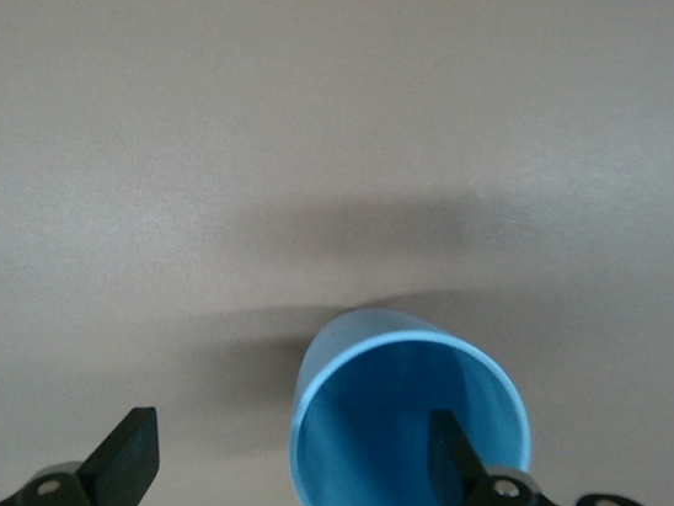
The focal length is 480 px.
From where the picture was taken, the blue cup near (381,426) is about 22.9 cm away.
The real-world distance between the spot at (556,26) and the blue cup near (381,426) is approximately 22.3 cm.
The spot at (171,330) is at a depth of 23.8 cm.
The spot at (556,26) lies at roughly 25.2 cm from the camera.
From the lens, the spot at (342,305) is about 24.7 cm away.
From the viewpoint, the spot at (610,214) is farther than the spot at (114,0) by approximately 3.4 cm.
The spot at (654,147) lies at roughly 26.1 cm from the camera.
